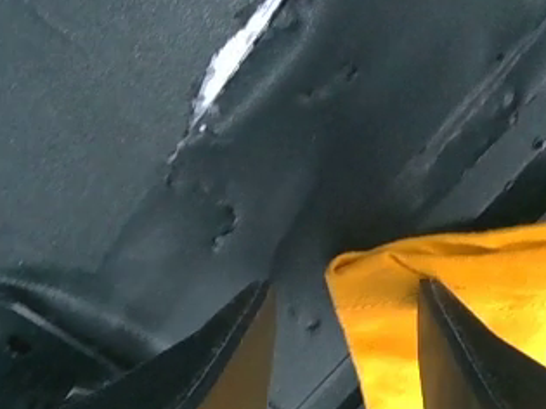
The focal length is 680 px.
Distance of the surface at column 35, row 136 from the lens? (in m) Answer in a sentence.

From where the picture was taken, the surface at column 35, row 136 is about 0.147 m away.

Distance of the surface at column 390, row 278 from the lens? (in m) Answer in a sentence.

From where the picture was taken, the surface at column 390, row 278 is about 0.145 m away.

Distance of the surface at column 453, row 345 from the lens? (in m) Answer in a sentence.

From where the picture was taken, the surface at column 453, row 345 is about 0.099 m away.

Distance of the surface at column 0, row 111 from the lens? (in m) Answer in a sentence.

From where the picture was taken, the surface at column 0, row 111 is about 0.146 m away.

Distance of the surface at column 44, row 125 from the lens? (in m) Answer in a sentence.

From where the picture was taken, the surface at column 44, row 125 is about 0.146 m away.

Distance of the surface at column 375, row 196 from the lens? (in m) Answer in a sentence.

From where the picture was taken, the surface at column 375, row 196 is about 0.140 m away.

